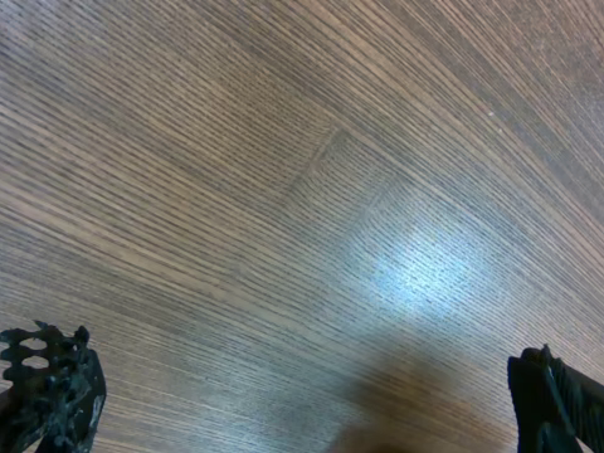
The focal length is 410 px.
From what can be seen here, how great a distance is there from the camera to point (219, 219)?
173 mm

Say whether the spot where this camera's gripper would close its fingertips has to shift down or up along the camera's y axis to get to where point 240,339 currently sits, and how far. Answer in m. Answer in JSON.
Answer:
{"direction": "down", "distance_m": 0.020}

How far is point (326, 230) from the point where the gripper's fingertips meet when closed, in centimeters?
9.9

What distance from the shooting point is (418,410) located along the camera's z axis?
252 millimetres

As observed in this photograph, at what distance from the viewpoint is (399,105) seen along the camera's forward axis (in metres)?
0.176

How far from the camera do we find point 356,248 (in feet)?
0.644

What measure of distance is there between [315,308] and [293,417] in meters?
0.069

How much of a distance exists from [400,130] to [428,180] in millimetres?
30

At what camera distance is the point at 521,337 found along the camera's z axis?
0.835 ft

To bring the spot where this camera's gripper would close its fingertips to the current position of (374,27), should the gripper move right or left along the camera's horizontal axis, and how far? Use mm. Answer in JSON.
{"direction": "right", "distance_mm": 28}

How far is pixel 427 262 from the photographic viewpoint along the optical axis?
0.693ft

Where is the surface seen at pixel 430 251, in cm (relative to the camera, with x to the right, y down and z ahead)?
(6.7, 1.3, 20.9)

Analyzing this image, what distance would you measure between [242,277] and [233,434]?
0.309 ft

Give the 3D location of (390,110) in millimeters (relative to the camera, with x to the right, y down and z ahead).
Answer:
(38, -50, 176)

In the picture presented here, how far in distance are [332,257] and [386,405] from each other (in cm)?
11.0

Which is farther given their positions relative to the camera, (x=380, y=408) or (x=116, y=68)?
(x=380, y=408)

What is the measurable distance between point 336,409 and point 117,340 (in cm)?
12.6

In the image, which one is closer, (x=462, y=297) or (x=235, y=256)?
(x=235, y=256)

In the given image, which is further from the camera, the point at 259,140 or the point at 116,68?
the point at 259,140

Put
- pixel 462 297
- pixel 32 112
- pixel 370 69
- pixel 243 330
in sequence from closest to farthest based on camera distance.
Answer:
pixel 32 112, pixel 370 69, pixel 243 330, pixel 462 297

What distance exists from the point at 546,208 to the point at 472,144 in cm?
6.7

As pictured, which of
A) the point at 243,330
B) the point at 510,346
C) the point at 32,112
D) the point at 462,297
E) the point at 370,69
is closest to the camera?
the point at 32,112

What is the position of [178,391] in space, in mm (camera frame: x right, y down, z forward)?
(-60, 80, 198)

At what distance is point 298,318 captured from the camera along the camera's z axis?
20.2 cm

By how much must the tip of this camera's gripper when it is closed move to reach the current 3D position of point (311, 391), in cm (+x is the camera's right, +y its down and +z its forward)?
(0.4, 5.6, 12.6)

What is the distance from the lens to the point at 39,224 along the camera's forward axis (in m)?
0.154

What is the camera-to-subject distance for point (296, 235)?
18.5cm
